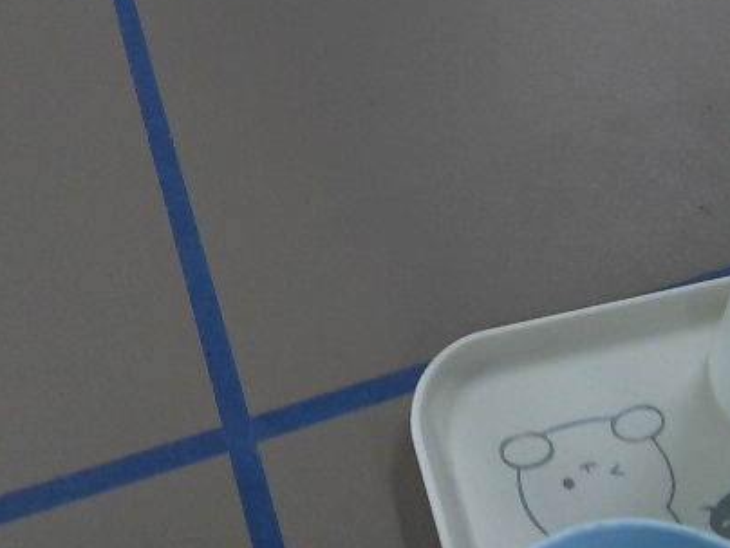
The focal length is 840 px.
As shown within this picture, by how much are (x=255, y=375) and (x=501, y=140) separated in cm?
14.9

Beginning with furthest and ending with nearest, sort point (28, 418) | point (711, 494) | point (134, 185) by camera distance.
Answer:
point (134, 185) → point (28, 418) → point (711, 494)

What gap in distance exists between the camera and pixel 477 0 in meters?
0.414

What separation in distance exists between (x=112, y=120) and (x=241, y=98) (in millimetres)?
57

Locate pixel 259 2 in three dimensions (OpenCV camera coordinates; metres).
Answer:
(-0.052, -0.133, 0.414)

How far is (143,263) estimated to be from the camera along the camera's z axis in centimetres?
33.3

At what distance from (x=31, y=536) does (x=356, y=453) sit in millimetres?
108

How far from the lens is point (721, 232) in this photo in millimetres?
336

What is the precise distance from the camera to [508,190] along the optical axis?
34.9 cm

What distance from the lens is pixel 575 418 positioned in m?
0.291

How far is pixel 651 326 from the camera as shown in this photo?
0.306m

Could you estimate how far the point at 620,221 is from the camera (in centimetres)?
34.0

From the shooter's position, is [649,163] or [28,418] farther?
[649,163]

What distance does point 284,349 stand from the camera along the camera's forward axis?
312 millimetres

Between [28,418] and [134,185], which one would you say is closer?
[28,418]

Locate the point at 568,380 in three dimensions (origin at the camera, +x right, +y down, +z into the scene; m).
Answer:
(0.073, 0.038, 0.299)

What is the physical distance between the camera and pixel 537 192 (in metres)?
0.349

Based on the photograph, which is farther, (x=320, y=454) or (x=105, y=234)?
(x=105, y=234)

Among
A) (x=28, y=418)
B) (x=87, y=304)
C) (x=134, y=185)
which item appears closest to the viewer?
(x=28, y=418)

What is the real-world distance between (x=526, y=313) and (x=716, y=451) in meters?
0.082

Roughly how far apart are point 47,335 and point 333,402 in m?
0.110

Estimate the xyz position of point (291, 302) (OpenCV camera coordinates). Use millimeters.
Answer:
(-28, 11, 322)

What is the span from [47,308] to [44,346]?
0.054 feet
